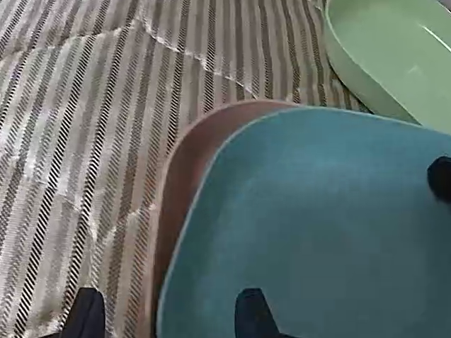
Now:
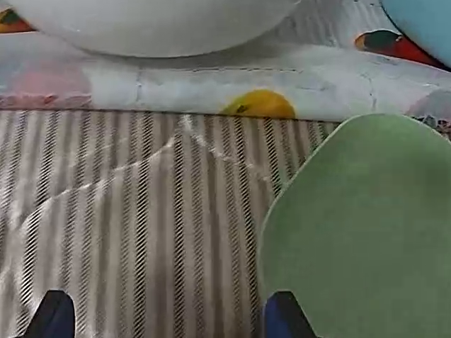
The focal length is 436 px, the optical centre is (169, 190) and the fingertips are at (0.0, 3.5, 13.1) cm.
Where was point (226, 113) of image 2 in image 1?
out of view
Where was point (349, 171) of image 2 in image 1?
[377, 10]
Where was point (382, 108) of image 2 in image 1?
out of view
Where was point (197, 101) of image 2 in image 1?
out of view
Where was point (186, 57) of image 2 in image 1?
out of view
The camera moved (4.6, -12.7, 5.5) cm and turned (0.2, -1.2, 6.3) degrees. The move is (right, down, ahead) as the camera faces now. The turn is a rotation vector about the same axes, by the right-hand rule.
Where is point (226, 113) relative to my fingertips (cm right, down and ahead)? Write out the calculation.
In image 1: out of view, so can't triangulate
Depth ≈ 21.6 cm
Right of the camera = (x − centre x) × depth ÷ focal length = (226 − 169) × 21.6 ÷ 436 = 2.8 cm
Down from the camera = (y − centre y) × depth ÷ focal length = (113 − 190) × 21.6 ÷ 436 = -3.8 cm
Offset = (right, down, depth) − fingertips = (2.8, -3.8, 21.6) − (0.0, 3.5, 13.1) = (2.8, -7.3, 8.5) cm
Would closing now pinch that exact spot? no
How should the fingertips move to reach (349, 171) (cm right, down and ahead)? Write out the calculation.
In image 1: (377, 10)
Lens distortion: too large to triangulate
Depth ≈ 19.9 cm
Right of the camera ≈ 8.7 cm
Down from the camera ≈ -0.9 cm
Offset = (right, down, depth) − fingertips = (8.7, -0.9, 19.9) − (0.0, 3.5, 13.1) = (8.7, -4.4, 6.8) cm
Would closing now pinch that exact spot? no
